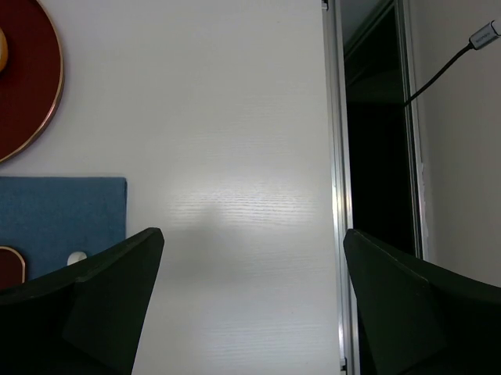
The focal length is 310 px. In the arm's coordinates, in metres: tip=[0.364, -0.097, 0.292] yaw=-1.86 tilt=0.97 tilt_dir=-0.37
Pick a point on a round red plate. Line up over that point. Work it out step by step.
Round red plate: at (32, 76)
Spot straight below the gripper: (225, 228)
Gap right in the image ≈ -0.269 m
Gap up in the image ≈ 0.209 m
Image right, in the arm's axes = (cos(yaw), sin(yaw)) = (cos(-1.86), sin(-1.86)) = (-0.285, -0.958)
Image up, in the arm's axes = (-sin(yaw), cos(yaw)) = (0.958, -0.285)
Move = gap right × image right + gap up × image up = -0.269 × (-0.285, -0.958) + 0.209 × (0.958, -0.285) = (0.277, 0.198) m
New position = tip + move = (0.364, -0.097) + (0.277, 0.198) = (0.641, 0.101) m
Length of the move = √(0.277² + 0.198²) = 0.340 m
Lined up already (within 0.02 m)? 0.340 ≥ 0.02, so no
